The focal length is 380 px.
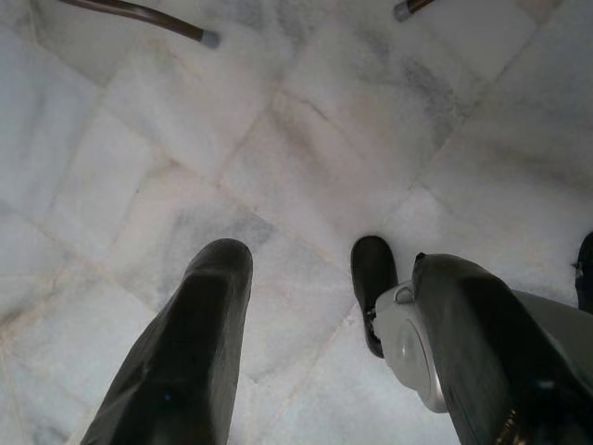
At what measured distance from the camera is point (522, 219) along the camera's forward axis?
0.60 meters

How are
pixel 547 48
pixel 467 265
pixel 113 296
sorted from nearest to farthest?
pixel 467 265 < pixel 547 48 < pixel 113 296

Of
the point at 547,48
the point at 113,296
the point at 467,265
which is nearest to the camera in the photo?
the point at 467,265

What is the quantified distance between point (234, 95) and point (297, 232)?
266 millimetres

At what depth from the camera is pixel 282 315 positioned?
0.65 m

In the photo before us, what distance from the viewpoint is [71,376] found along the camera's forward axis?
0.71m

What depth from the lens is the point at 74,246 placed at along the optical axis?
706 mm

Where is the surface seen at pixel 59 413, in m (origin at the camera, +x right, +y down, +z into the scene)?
(-0.460, 0.369, 0.713)

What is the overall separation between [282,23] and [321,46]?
0.265 ft

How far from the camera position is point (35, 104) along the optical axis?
0.72m

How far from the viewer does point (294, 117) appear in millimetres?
651

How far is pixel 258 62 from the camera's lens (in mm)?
657

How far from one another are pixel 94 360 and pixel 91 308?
0.322 feet

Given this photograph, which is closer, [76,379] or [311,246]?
[311,246]

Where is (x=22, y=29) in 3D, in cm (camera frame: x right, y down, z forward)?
(-53.5, -37.1, 72.1)

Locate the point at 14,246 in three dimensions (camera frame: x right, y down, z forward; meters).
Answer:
(-0.555, 0.048, 0.723)

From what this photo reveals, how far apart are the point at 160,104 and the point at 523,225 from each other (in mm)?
658

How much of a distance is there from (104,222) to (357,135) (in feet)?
1.61

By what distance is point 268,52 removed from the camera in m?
0.66

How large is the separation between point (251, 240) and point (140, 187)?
0.757ft

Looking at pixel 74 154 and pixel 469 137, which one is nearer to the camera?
pixel 469 137

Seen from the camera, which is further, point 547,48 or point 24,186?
point 24,186

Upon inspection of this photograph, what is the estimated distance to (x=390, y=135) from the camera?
0.63 m
